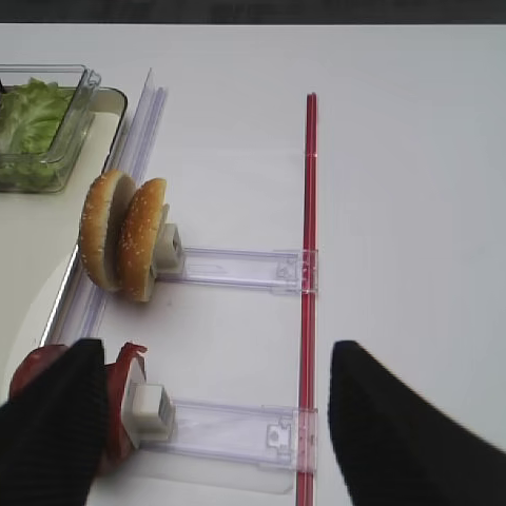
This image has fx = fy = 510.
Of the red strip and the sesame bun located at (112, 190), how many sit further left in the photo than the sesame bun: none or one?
none

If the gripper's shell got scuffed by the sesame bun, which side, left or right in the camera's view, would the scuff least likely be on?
right

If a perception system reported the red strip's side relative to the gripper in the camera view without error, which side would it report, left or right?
right

